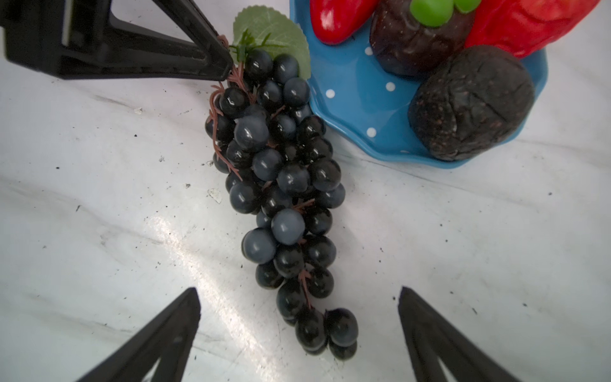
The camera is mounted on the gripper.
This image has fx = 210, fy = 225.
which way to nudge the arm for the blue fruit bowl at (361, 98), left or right right
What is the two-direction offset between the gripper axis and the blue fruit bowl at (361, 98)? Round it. 5 centimetres to the right; 7 centimetres up
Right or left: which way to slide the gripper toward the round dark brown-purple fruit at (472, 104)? right
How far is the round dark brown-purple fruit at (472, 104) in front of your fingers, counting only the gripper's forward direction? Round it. 6 centimetres
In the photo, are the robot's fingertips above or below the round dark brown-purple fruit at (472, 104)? below
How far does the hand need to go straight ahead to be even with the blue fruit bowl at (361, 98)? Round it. 12 centimetres
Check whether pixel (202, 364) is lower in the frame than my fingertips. yes
